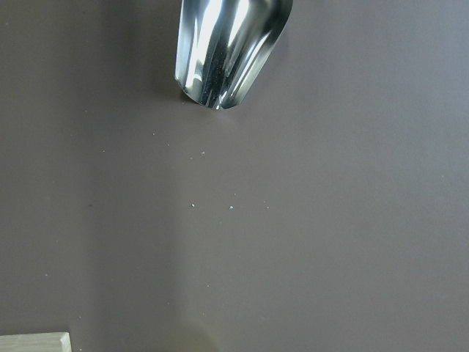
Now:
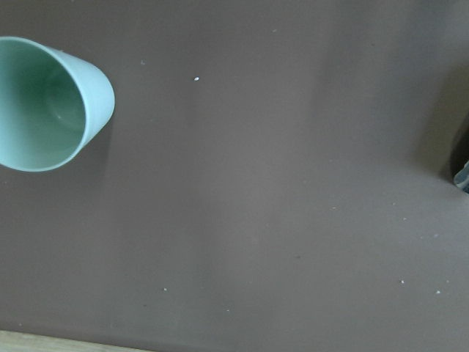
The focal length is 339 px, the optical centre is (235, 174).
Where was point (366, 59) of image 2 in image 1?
[82, 23]
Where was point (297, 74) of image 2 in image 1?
[34, 49]
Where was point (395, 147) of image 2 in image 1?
[134, 85]
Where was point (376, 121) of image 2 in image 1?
[109, 68]
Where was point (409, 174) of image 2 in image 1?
[155, 105]
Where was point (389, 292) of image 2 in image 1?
[186, 219]
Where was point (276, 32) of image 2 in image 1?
[8, 24]
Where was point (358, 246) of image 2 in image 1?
[139, 181]
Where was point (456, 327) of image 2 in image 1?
[267, 239]
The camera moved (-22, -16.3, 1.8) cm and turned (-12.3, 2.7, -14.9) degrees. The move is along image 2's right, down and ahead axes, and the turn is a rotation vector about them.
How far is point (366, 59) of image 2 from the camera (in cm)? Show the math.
Match in image 1: (82, 23)
Lens distortion: small
With the camera's turn undone = (82, 23) rotated by (12.3, -2.7, 14.9) degrees = (100, -124)
Disparity in x = 100 - 366 = -266 px
Pixels from centre = 100 - 235 = -135 px
Depth = (focal length * move right - pixels from centre * move ahead) / disparity = (339 * (-22) - (-135) * 1.8) / (-266) = (-7458 - (-243)) / (-266) = -7215 / (-266) = 27.1 cm
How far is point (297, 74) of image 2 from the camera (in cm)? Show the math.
Match in image 1: (34, 49)
Lens distortion: small
With the camera's turn undone = (34, 49) rotated by (12.3, -2.7, 14.9) degrees = (39, -108)
Disparity in x = 39 - 297 = -258 px
Pixels from centre = 39 - 235 = -196 px
Depth = (focal length * move right - pixels from centre * move ahead) / disparity = (339 * (-22) - (-196) * 1.8) / (-258) = (-7458 - (-352.8)) / (-258) = -7105.2 / (-258) = 27.5 cm
